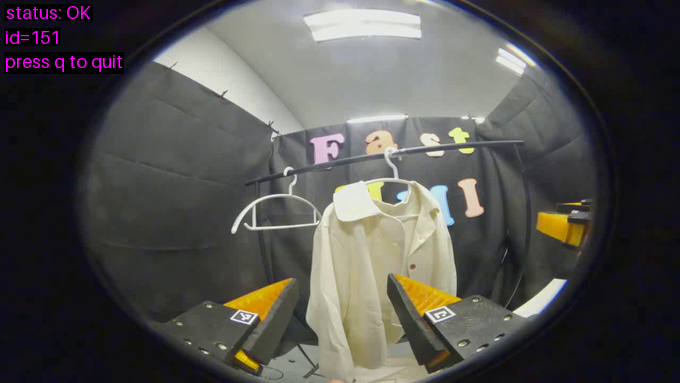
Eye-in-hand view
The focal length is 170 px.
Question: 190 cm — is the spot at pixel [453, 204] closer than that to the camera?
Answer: yes

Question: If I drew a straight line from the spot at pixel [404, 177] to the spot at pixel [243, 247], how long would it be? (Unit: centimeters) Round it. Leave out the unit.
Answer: 114

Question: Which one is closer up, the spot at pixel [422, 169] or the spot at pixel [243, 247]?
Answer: spot at pixel [243, 247]

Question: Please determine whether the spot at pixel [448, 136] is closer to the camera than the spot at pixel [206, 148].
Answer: no

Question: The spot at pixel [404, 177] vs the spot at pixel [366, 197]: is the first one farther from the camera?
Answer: yes

